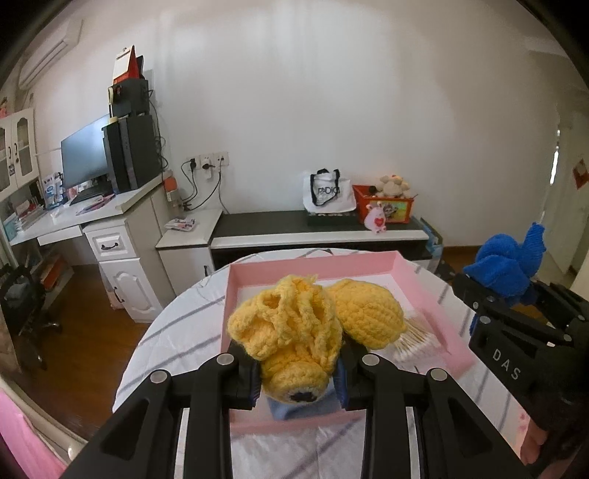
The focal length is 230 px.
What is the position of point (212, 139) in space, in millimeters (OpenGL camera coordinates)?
(-484, 685, -1175)

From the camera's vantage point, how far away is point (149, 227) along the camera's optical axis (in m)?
1.05

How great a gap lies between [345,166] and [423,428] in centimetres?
144.0

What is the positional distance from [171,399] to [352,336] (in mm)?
80

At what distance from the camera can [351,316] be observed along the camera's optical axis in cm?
10.3

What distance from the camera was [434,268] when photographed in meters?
1.40

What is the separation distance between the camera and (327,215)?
1.31 m

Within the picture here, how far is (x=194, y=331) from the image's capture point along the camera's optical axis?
0.37 m

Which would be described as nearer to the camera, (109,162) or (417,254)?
(109,162)

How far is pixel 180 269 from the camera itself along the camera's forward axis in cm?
120.8

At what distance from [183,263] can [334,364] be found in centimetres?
126.5

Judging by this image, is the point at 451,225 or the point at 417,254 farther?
the point at 451,225

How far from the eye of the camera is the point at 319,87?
1.03 meters

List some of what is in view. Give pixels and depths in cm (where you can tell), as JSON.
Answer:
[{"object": "red toy box", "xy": [386, 206], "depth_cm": 125.9}, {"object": "low cabinet", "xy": [320, 232], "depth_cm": 123.9}, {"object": "pink tray", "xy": [420, 292], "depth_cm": 37.8}, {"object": "yellow crocheted toy", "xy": [294, 331], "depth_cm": 8.3}, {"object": "desk", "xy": [92, 217]}, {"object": "white striped cloth", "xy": [165, 339], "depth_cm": 34.6}]

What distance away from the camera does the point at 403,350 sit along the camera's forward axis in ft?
1.00

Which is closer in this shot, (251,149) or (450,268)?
(251,149)

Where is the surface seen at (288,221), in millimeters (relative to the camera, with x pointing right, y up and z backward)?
(-41, 206, -1339)

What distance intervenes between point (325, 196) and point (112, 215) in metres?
1.12
